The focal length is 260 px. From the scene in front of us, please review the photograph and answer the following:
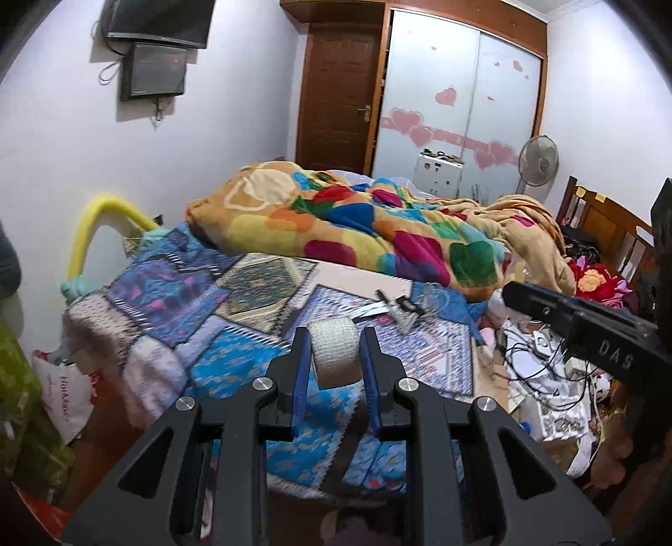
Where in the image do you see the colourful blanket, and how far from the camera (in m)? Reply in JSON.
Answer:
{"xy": [378, 226], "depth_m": 0.692}

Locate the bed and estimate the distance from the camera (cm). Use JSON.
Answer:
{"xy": [235, 293], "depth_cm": 49.2}

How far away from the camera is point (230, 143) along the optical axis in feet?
5.55

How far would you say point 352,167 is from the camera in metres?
2.79

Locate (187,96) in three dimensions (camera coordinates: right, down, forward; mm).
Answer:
(-875, -1024, 1070)

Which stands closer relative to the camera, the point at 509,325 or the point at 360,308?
the point at 360,308

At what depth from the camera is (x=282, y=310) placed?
46.4 cm

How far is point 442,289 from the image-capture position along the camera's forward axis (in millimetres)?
565

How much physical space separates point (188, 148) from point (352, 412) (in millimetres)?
1635

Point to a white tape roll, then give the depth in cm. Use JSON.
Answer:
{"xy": [335, 355], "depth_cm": 11.6}

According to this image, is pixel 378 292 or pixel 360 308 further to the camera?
pixel 378 292

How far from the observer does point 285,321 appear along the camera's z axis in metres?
0.44

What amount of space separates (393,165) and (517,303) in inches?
87.97

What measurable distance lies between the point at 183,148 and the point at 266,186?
3.031 feet

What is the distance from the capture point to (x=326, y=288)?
531 millimetres

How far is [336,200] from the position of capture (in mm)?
811

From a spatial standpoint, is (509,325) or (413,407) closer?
(413,407)

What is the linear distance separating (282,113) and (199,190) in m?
1.49

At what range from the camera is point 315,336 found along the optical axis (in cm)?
12.0

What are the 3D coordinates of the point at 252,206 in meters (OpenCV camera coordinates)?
(-0.253, -0.193, 0.734)
